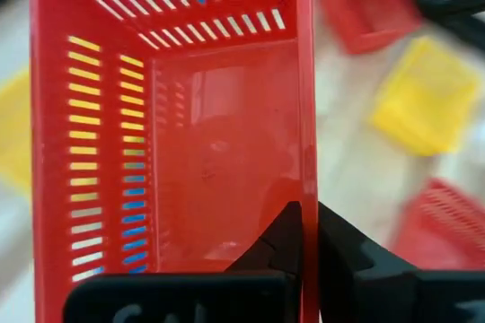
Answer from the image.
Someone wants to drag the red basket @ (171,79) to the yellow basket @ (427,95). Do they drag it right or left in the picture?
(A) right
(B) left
(A)
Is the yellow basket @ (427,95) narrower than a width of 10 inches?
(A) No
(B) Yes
(B)
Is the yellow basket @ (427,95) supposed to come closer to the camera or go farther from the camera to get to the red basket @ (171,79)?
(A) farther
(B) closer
(B)
